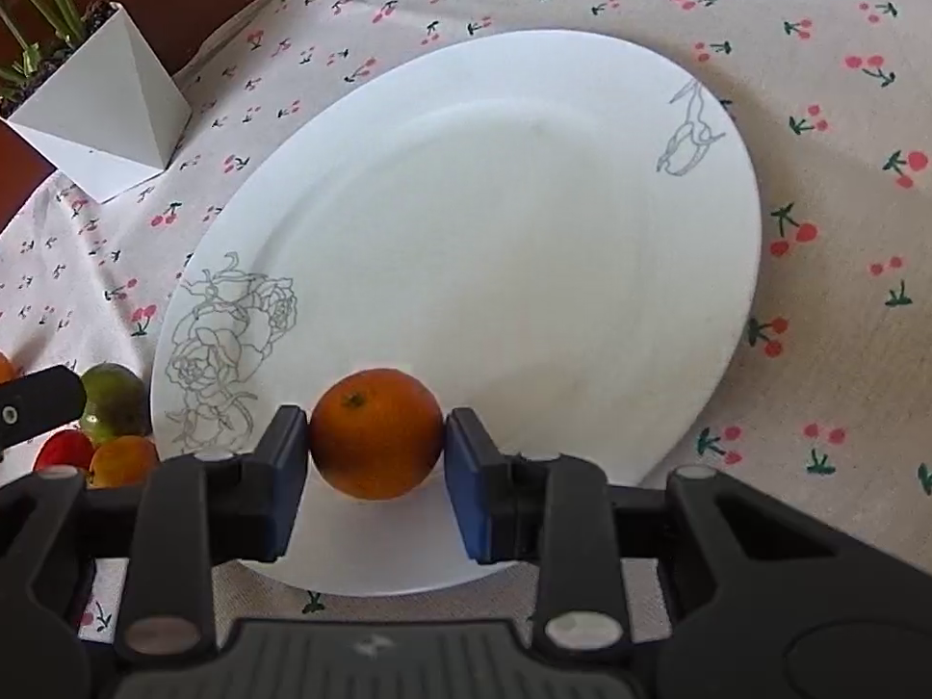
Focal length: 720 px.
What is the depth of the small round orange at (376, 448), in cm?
14.7
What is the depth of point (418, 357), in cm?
20.6
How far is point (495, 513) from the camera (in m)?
0.09
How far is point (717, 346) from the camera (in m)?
0.15
